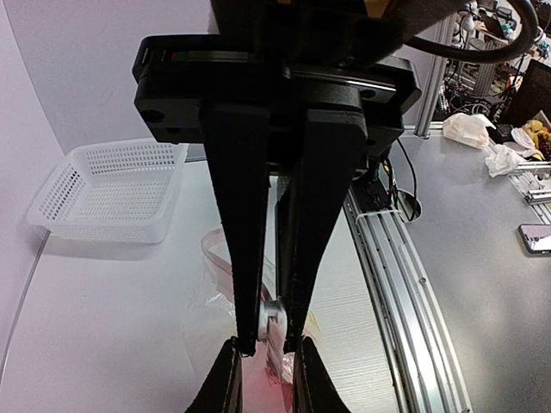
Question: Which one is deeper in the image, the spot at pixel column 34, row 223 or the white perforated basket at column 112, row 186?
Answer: The white perforated basket at column 112, row 186.

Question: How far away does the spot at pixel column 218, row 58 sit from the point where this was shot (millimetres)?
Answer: 84 mm from the camera.

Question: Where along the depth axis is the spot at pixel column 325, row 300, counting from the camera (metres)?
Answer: Maybe 0.46 m.

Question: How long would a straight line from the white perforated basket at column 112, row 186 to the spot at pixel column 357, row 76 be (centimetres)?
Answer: They're about 74 cm apart.

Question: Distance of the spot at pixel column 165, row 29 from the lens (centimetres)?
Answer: It's about 54 cm away.

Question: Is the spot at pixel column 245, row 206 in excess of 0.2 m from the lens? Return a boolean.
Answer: False

